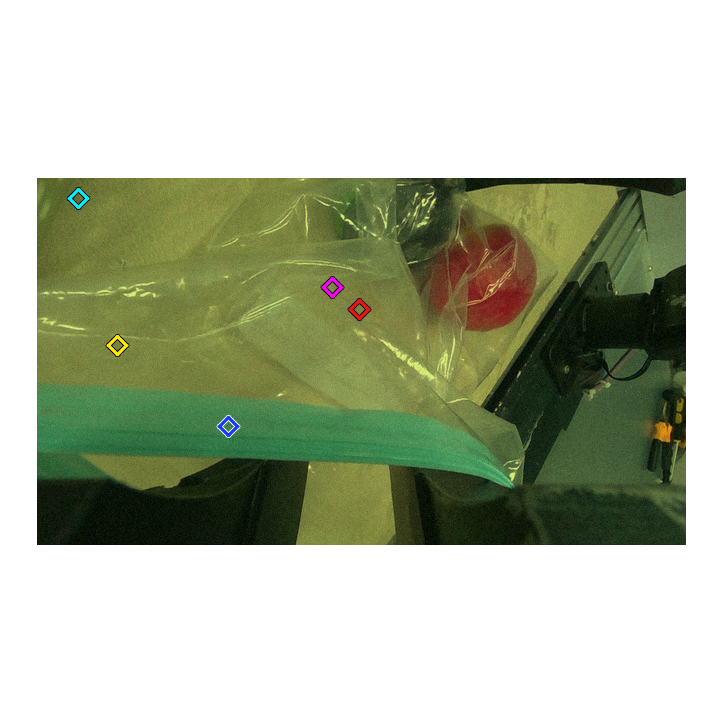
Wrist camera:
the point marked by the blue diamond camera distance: 9.7 cm
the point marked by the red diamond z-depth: 21.5 cm
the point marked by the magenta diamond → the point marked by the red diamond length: 2.4 cm
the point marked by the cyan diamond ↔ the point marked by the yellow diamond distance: 6.1 cm
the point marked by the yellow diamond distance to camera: 14.2 cm
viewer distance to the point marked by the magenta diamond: 20.2 cm
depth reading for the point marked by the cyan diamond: 13.3 cm
